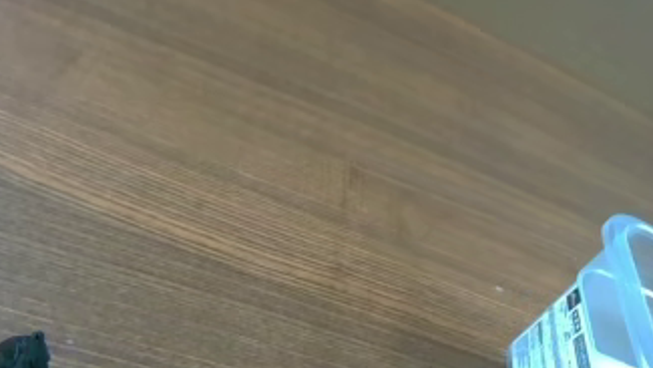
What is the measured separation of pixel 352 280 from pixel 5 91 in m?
0.19

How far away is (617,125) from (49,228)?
53.2 centimetres

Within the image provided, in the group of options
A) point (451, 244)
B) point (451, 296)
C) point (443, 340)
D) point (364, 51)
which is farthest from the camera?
point (364, 51)

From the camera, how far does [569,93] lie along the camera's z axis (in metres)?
0.62

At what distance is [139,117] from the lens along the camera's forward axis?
338 millimetres

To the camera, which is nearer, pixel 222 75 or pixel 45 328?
pixel 45 328

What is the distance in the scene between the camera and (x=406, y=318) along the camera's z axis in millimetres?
331

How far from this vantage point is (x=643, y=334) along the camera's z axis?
0.795 feet

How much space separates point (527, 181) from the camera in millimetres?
472

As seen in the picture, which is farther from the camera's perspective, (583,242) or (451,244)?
(583,242)

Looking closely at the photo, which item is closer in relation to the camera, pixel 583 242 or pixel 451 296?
pixel 451 296

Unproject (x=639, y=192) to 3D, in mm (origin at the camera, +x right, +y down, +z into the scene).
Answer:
(269, 7, 543)

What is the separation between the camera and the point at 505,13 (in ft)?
1.99

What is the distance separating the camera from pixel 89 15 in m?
0.37

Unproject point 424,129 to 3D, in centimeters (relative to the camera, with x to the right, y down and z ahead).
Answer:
(7.0, -3.8, 45.4)

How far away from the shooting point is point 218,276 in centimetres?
29.7

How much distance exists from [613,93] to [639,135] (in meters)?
0.06

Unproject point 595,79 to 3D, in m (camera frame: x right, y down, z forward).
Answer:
(0.278, -0.108, 0.650)

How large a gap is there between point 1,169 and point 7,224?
0.03 m

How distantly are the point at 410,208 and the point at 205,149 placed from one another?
126 mm

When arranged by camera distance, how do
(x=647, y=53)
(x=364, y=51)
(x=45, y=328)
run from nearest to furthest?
(x=45, y=328) → (x=364, y=51) → (x=647, y=53)

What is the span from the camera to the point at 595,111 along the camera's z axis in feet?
2.02

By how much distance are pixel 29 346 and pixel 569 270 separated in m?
0.39
